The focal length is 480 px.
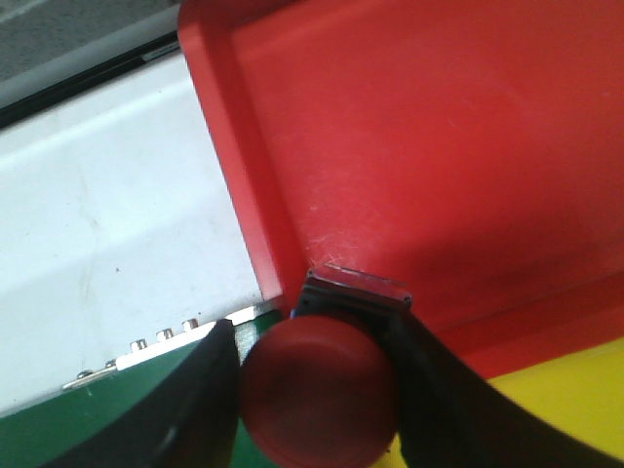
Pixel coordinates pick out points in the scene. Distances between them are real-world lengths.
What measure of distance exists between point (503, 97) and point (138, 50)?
0.22 metres

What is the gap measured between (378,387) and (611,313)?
0.18 meters

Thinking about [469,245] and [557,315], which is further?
[469,245]

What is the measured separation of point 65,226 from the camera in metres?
0.31

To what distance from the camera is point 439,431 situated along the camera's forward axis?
0.08 m

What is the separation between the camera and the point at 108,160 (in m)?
0.31

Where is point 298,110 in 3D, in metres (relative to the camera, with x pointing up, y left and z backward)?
(0.068, 0.006, -0.291)

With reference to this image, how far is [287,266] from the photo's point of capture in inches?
10.31

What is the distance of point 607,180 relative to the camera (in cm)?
25.5

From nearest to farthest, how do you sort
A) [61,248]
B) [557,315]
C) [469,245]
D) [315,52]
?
[557,315]
[469,245]
[315,52]
[61,248]

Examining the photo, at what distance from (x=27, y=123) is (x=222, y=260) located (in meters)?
0.17

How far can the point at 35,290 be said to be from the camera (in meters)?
0.31

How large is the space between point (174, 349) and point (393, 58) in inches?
7.88

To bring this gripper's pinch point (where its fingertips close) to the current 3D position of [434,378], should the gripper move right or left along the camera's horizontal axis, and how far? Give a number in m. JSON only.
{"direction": "right", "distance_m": 0.018}

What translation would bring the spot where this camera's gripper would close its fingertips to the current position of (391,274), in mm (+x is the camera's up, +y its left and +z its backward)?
(3, -43, -155)

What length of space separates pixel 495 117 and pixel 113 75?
240mm

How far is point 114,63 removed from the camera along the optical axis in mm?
311

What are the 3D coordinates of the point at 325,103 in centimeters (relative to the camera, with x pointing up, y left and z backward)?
(7.1, -1.0, -28.8)

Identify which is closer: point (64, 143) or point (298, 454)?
point (298, 454)

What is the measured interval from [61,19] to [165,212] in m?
0.12

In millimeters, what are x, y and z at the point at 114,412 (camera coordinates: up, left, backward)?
(-87, 89, -220)

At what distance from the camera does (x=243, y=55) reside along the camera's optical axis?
0.982 feet

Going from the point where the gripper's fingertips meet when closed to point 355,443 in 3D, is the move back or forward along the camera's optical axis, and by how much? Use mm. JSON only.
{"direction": "back", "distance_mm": 20}

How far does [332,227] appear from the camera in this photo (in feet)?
0.92

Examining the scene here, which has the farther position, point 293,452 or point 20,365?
point 20,365

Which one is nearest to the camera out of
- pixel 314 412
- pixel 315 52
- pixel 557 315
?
pixel 314 412

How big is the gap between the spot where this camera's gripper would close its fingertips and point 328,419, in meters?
0.02
